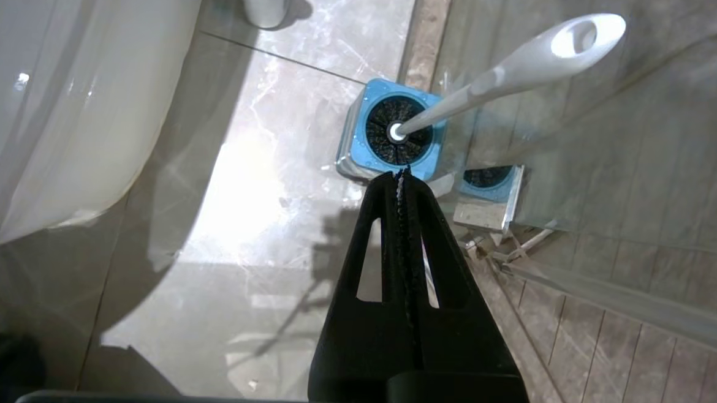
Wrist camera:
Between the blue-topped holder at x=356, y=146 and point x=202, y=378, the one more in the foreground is the blue-topped holder at x=356, y=146.
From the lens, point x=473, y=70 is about 600 millimetres away.
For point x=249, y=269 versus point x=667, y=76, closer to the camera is point x=249, y=269.
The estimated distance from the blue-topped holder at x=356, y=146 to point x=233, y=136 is 219 millimetres.
